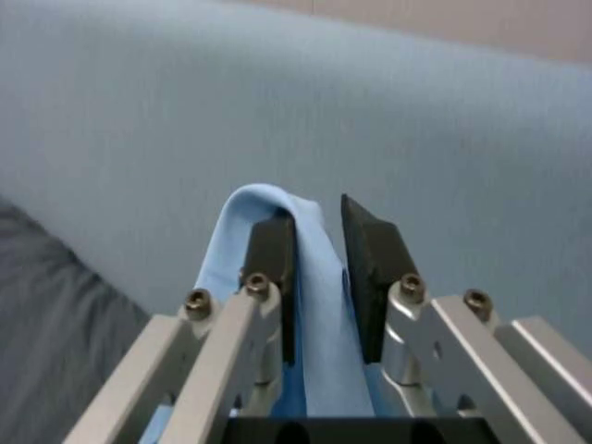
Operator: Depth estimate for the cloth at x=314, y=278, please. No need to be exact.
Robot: 5 inches
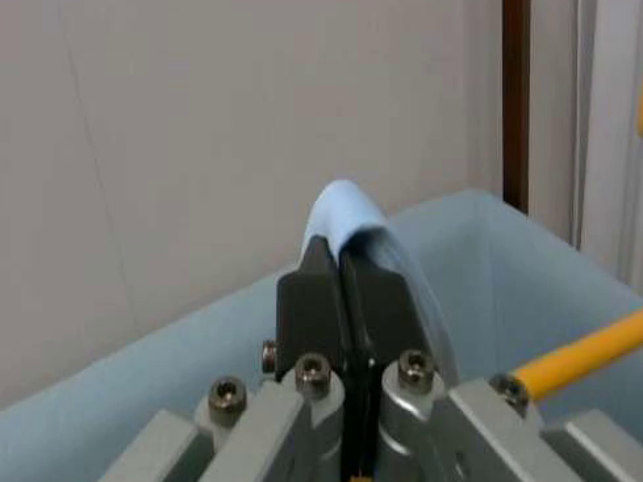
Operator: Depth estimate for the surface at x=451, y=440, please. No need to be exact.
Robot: 3 inches
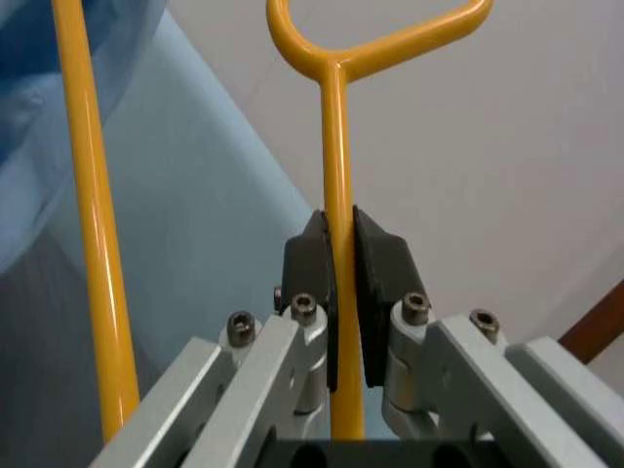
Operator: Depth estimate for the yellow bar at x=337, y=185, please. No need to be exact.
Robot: 5 inches
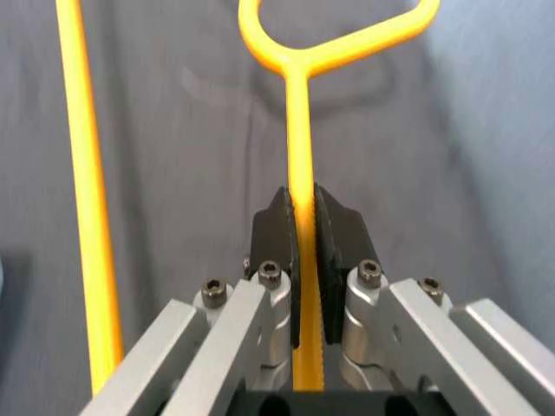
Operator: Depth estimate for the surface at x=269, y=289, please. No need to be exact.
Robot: 3 inches
